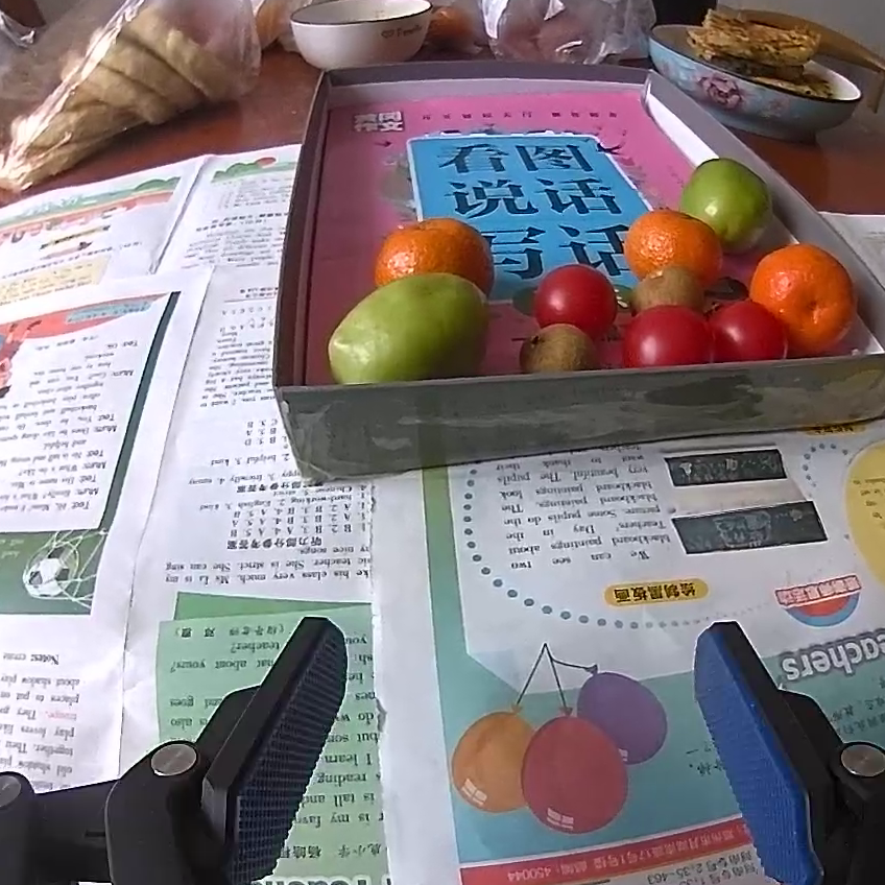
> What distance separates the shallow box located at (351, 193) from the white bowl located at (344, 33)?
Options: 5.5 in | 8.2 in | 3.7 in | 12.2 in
8.2 in
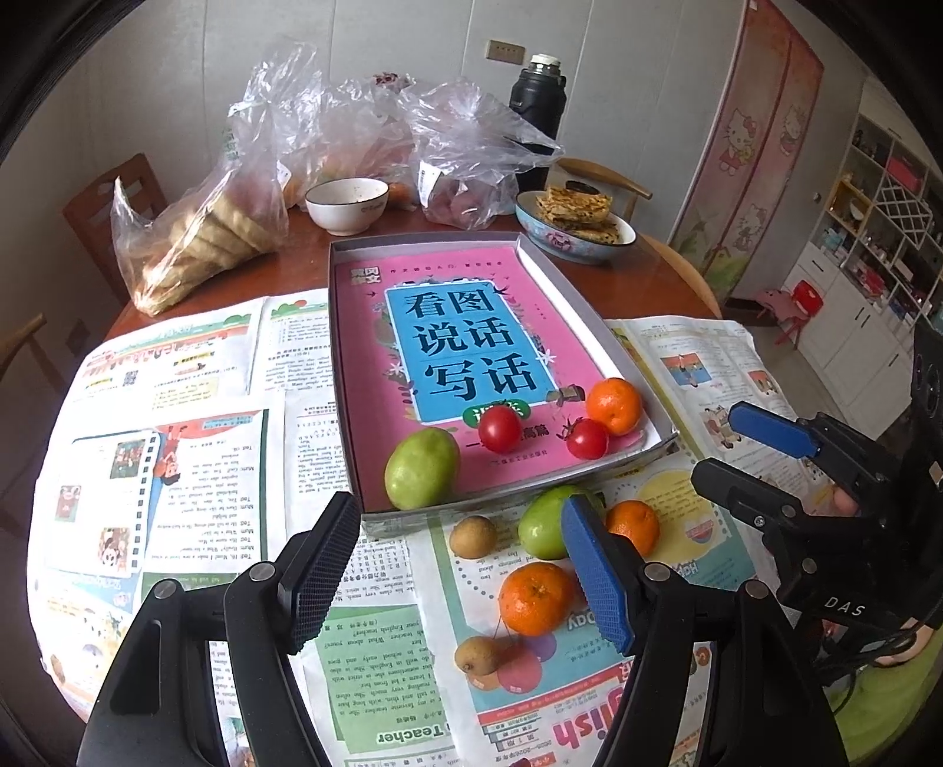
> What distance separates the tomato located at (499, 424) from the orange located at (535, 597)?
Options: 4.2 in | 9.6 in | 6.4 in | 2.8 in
4.2 in
